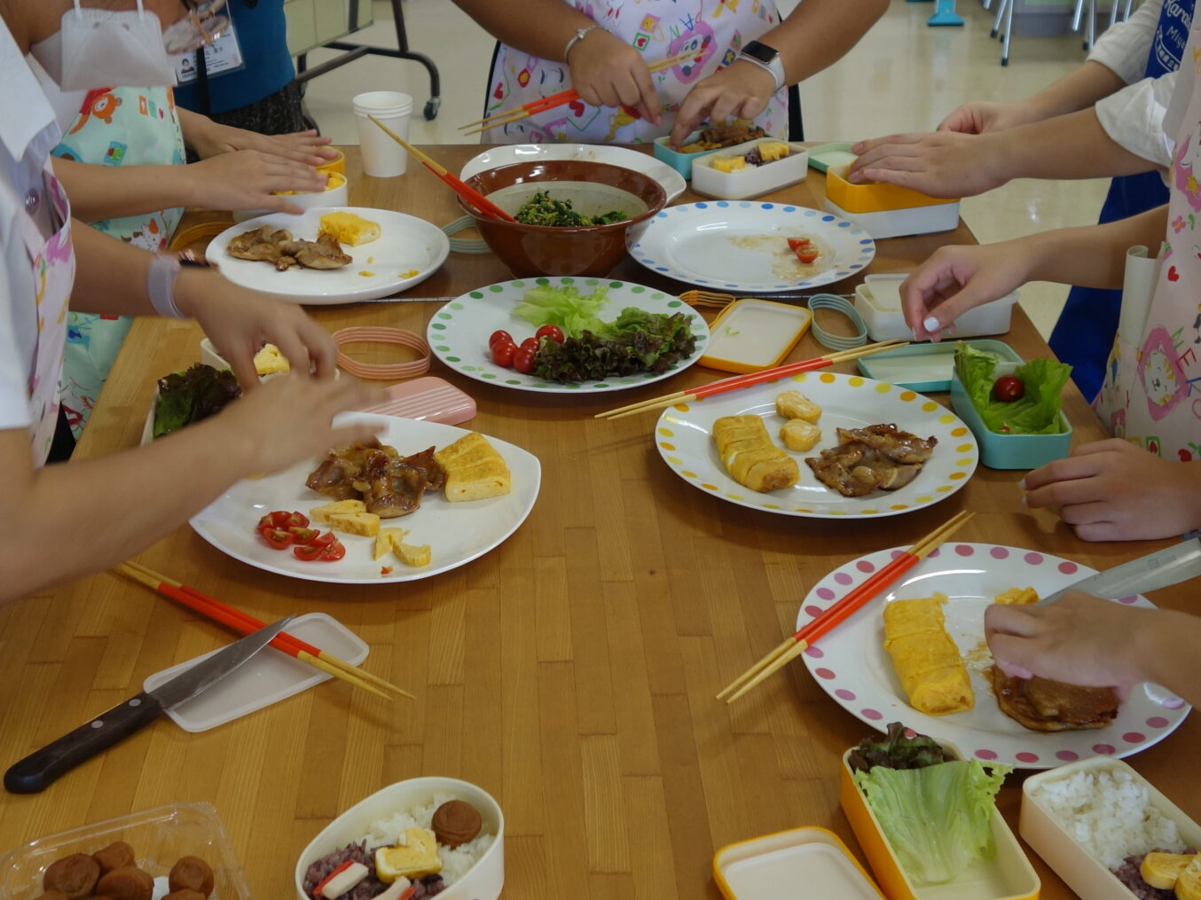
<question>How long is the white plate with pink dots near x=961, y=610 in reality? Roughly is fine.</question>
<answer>24 centimetres</answer>
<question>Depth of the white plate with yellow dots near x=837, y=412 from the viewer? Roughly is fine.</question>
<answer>141 centimetres</answer>
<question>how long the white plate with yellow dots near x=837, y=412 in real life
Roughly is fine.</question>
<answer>24 centimetres</answer>
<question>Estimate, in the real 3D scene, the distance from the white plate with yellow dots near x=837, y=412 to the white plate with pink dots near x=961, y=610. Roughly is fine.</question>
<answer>26 centimetres</answer>
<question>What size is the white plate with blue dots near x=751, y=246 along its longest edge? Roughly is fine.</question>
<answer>22 centimetres</answer>
